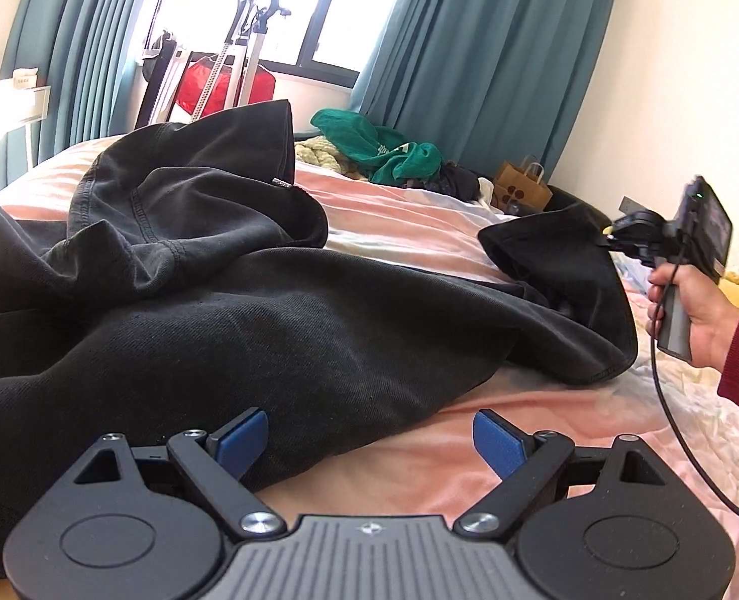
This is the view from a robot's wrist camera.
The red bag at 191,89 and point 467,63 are 138.9 cm apart.
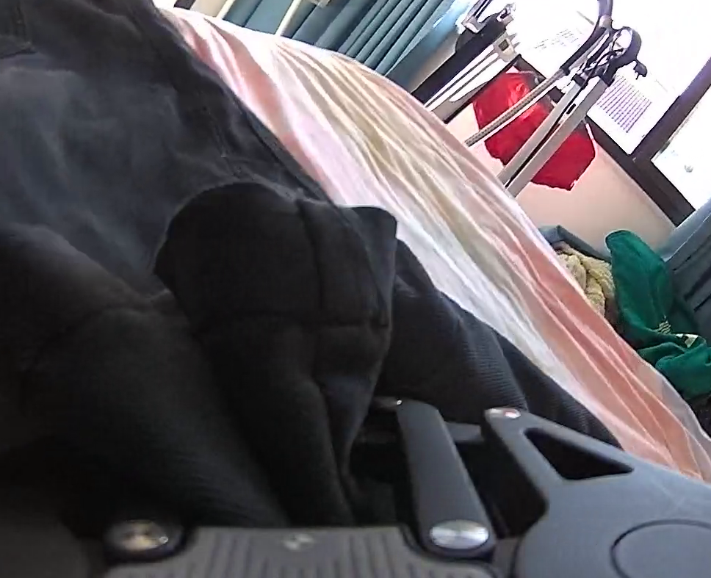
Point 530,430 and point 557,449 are 0.6 cm apart.
